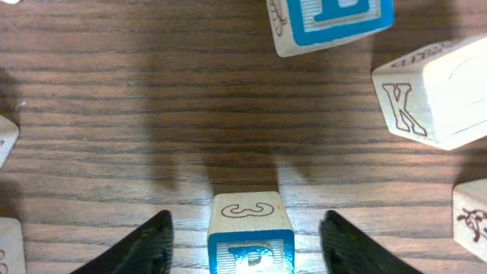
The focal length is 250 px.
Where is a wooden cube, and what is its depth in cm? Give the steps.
Location: (469, 191)
Opposite edges: (469, 183), (469, 250)
Apparent size = 250 - 183 = 67 px
True size ≈ 3.1 cm
Distance from the camera = focal length × true size / apparent size = 250 × 3.1 / 67 = 11.6 cm
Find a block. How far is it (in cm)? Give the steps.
Location: (251, 233)
Opposite edges: (208, 232), (293, 232)
Apparent size = 293 - 208 = 85 px
True size ≈ 2.9 cm
Distance from the camera = focal length × true size / apparent size = 250 × 2.9 / 85 = 8.5 cm
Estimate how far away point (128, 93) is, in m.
0.100
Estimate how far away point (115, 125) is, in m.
0.103
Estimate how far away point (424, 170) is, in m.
0.114
